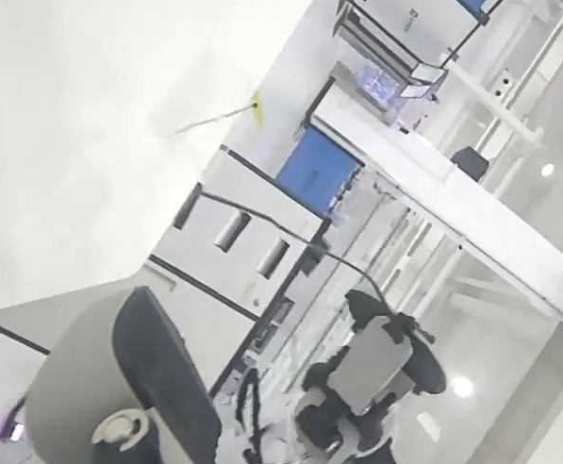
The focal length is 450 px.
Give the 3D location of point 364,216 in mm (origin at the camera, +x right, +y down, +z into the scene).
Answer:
(1019, -190, 5220)

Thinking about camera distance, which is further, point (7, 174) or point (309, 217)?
point (309, 217)

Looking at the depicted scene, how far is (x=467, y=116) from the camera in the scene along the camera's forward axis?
202.71 inches

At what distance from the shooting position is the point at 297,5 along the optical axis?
629 mm

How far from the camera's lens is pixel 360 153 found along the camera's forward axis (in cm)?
408.1

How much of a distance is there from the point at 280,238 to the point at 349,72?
3553mm

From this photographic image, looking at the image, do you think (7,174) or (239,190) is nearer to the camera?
(7,174)

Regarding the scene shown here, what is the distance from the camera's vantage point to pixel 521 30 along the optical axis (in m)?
4.853

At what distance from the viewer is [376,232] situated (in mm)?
5311

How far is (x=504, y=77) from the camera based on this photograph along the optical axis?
4.989 m

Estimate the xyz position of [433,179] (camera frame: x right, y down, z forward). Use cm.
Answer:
(144.6, -51.0, 397.9)

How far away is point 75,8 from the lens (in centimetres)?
27.0

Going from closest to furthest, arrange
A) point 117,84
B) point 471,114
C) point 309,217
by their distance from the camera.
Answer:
point 117,84 < point 309,217 < point 471,114

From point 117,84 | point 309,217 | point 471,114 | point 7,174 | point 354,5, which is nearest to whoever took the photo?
point 7,174

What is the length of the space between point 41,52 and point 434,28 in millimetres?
3822

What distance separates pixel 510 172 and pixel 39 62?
5861mm

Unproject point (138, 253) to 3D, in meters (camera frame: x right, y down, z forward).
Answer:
(-0.199, 0.034, 0.670)

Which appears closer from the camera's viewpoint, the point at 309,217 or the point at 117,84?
the point at 117,84

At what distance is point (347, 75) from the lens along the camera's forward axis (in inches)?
167.59

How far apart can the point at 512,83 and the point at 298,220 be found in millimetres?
5075

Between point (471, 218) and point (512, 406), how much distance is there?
1.931 metres

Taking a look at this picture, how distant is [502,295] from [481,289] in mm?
420

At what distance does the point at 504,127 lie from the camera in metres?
5.154
